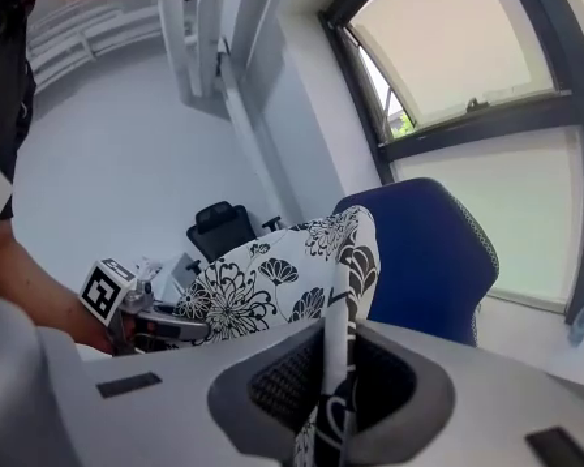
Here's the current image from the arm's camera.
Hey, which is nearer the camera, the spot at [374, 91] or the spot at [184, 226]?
the spot at [374, 91]
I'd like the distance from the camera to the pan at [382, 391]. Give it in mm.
I don't see a pan.
